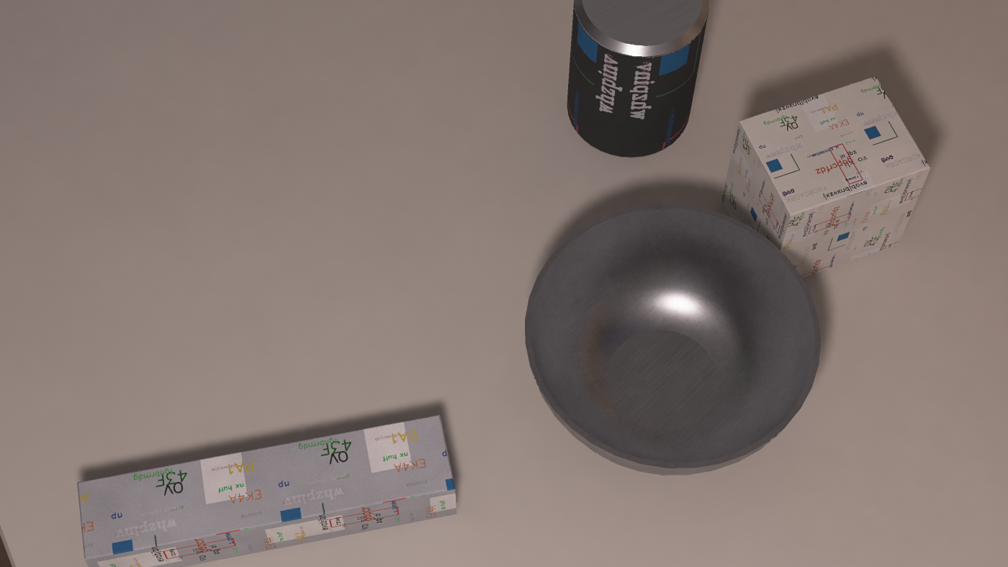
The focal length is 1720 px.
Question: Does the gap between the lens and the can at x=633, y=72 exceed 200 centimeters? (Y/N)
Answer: N

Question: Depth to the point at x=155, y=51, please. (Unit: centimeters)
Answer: 105.7 centimeters

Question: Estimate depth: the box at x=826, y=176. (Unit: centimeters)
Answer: 91.8 centimeters

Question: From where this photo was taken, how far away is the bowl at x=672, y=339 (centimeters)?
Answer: 96.2 centimeters

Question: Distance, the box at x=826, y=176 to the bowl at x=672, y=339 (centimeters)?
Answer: 12.6 centimeters

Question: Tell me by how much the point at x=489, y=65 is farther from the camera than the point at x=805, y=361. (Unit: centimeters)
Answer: 14.8 centimeters

